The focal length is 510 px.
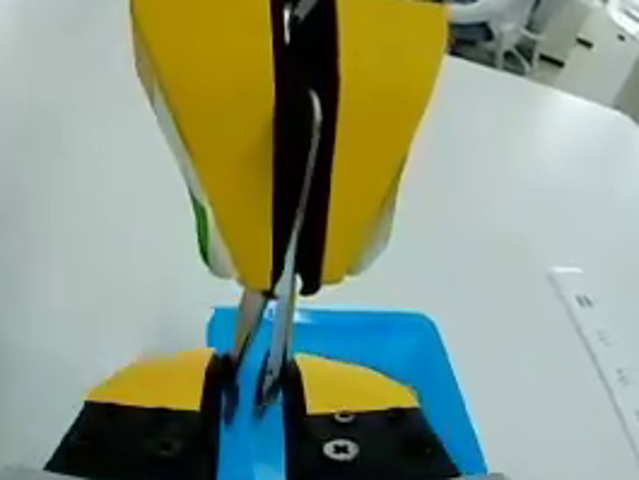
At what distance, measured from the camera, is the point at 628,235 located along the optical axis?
55.5cm

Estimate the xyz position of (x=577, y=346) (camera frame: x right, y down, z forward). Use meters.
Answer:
(0.214, 0.097, 0.383)

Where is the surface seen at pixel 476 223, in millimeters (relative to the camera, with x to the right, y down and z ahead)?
(143, -11, 454)

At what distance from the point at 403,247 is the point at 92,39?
0.356 metres

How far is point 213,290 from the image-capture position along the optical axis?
0.303m

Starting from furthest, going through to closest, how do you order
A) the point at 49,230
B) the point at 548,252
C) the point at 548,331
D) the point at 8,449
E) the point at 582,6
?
the point at 582,6 → the point at 548,252 → the point at 548,331 → the point at 49,230 → the point at 8,449

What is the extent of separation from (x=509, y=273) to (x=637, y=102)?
2895mm

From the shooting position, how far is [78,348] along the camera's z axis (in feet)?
0.792

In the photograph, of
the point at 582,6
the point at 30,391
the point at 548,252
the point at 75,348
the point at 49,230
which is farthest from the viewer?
the point at 582,6

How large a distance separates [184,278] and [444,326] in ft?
0.590

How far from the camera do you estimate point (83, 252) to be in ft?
0.926

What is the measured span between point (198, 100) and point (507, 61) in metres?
2.428

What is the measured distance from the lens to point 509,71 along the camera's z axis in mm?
2203

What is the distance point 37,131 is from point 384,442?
349mm

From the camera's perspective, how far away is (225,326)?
0.742 feet

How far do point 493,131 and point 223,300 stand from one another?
1.485 ft

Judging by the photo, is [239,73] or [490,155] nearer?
[239,73]

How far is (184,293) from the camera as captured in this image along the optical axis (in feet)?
0.961

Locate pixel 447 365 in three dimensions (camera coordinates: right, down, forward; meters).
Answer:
(0.066, 0.067, 0.256)

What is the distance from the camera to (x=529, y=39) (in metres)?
2.147

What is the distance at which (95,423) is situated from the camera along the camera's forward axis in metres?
0.078

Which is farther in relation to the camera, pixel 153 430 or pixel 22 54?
pixel 22 54

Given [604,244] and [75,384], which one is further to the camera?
[604,244]
